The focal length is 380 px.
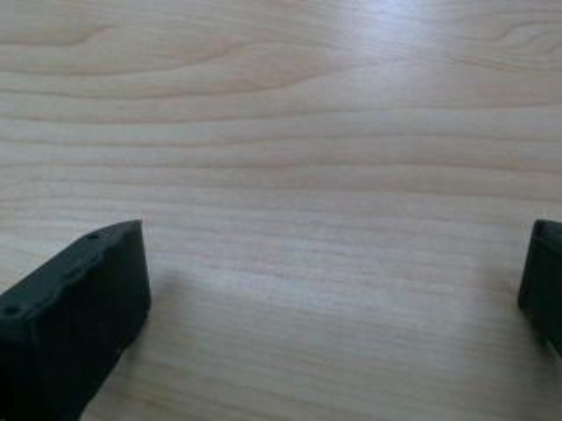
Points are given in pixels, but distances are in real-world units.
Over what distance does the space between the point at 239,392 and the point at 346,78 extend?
103 mm

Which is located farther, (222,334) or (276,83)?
(276,83)

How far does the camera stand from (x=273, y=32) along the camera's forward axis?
0.467 ft

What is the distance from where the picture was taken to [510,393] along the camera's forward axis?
8.5 centimetres

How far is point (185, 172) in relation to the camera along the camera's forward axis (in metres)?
0.116

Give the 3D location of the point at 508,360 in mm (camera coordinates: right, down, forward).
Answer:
(54, 36, 88)

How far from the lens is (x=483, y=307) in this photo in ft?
0.308

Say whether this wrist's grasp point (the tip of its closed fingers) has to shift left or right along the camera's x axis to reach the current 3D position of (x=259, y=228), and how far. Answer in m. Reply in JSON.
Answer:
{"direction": "left", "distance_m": 0.021}

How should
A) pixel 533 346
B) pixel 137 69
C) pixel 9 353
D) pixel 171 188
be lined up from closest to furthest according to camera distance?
pixel 9 353 < pixel 533 346 < pixel 171 188 < pixel 137 69

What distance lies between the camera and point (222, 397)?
0.288 feet

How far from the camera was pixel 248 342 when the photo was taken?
3.67 inches

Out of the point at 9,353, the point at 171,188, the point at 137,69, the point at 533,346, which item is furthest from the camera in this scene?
the point at 137,69

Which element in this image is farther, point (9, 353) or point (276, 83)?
point (276, 83)

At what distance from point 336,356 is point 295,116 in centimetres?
7.4

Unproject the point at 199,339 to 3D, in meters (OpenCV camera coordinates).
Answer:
(-0.020, 0.031, 0.094)

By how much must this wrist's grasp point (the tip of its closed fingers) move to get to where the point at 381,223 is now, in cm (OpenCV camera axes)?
(1.3, -0.3, -0.6)

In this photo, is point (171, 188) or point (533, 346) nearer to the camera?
point (533, 346)

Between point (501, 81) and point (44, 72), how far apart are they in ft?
0.522

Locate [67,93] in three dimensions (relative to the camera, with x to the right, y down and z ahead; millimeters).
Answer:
(-72, -40, 132)

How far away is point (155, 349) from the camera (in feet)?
0.307

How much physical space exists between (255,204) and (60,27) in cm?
10.9

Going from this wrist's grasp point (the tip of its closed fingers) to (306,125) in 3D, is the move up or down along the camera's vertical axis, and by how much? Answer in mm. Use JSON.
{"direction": "up", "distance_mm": 34}

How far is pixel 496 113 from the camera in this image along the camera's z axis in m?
0.121

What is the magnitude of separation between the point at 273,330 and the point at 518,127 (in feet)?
0.327

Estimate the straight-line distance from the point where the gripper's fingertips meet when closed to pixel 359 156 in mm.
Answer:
25

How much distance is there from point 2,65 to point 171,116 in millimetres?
68

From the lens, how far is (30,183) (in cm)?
11.7
